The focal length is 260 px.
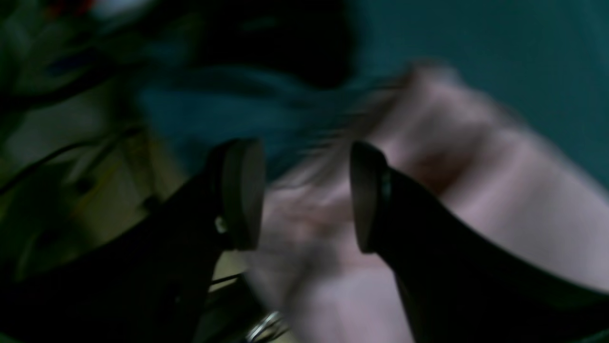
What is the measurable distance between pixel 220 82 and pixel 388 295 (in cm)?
20.7

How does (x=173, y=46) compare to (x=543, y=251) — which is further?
(x=173, y=46)

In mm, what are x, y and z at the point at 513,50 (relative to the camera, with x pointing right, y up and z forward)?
(145, 84, 179)

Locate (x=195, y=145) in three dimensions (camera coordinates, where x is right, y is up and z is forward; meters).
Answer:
(-0.092, 0.022, 0.219)

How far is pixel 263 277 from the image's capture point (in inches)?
7.20

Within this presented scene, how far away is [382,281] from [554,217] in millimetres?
109

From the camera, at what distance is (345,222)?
17.6cm

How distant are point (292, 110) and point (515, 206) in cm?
16.1

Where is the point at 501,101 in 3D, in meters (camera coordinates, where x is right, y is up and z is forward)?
(0.133, 0.047, 0.175)

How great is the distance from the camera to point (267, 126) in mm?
207

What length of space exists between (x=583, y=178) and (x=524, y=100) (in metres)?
0.059

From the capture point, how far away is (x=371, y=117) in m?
0.179

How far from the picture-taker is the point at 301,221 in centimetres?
18.3

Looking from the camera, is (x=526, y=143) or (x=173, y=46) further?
(x=173, y=46)

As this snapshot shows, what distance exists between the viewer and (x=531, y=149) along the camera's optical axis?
16.2cm

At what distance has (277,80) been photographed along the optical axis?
0.693 feet

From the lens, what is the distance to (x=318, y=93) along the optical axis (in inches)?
8.00

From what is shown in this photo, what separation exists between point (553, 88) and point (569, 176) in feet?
0.193

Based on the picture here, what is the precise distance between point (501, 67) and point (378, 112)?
0.299 ft

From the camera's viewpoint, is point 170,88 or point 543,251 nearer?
point 543,251

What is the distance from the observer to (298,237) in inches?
7.17
